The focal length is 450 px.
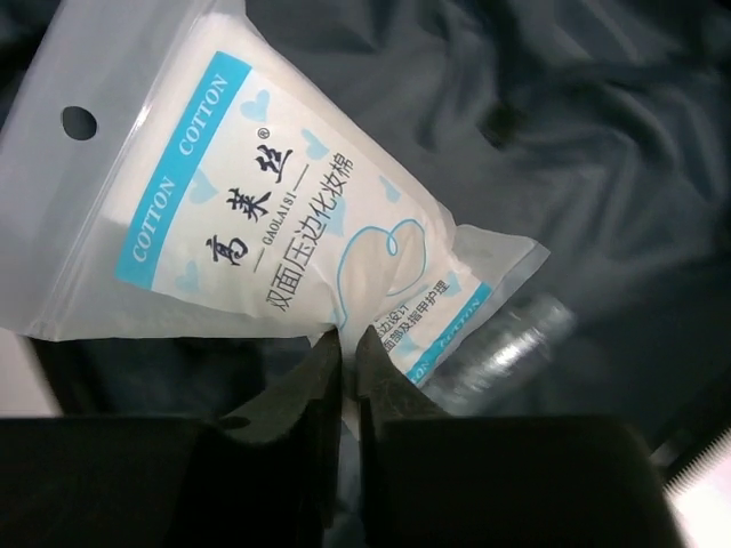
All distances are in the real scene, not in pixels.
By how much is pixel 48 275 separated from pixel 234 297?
0.046m

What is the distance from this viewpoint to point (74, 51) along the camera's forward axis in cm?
10.7

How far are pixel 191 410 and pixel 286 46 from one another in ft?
0.929

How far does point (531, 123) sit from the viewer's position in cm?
32.9

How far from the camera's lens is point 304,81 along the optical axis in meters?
0.125

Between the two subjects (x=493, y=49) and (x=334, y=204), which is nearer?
(x=334, y=204)

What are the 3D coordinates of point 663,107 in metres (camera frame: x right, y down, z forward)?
(0.193, -0.111, 0.292)

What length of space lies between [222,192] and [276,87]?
0.031 m

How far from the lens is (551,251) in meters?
0.305

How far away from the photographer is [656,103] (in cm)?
29.3

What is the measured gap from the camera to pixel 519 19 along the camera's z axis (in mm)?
318

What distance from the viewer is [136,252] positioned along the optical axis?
115 mm

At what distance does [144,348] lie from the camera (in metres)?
0.253

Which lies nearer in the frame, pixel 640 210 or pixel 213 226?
pixel 213 226

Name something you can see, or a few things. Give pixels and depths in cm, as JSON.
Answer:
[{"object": "packet", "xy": [251, 217], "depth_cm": 12.0}]

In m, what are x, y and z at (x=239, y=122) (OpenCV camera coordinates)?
(-0.033, -0.039, 0.114)

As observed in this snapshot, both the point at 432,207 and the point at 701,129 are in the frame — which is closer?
the point at 432,207

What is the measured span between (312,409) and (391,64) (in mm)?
354
